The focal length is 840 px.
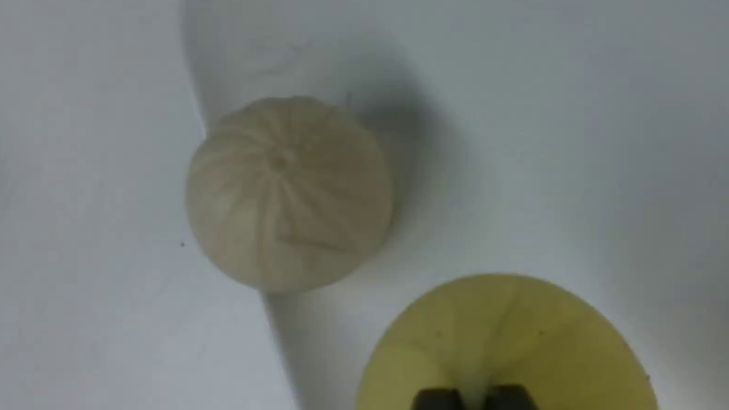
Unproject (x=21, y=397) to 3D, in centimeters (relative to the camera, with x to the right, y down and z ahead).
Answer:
(-13.3, 7.5, 34.0)

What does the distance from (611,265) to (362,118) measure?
0.312 ft

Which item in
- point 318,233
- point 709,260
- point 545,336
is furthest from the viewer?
point 318,233

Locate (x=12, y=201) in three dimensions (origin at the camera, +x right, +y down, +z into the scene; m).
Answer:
(-0.145, -0.001, 0.367)

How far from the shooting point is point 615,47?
0.725 feet

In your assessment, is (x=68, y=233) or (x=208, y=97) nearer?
(x=208, y=97)

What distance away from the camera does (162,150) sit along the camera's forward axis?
318 mm

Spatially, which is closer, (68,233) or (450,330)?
(450,330)

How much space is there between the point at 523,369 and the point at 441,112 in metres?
0.143

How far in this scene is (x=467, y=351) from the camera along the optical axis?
11.8 centimetres

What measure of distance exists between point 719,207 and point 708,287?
0.064ft

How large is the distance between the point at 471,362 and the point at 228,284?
0.180 m

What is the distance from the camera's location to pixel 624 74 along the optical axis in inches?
8.58

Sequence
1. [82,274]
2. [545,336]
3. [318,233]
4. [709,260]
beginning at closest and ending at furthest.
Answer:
[545,336], [709,260], [318,233], [82,274]

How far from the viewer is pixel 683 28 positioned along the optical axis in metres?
0.211

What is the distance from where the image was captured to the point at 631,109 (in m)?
0.215

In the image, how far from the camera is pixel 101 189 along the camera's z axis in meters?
0.334

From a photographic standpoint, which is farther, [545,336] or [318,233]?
[318,233]

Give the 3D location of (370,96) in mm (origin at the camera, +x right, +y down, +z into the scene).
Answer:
(2, -34, 266)

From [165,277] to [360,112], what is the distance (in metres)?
0.095

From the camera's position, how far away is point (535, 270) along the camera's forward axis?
222mm

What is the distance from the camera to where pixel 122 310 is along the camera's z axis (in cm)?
31.5

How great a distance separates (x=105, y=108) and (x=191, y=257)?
0.269ft
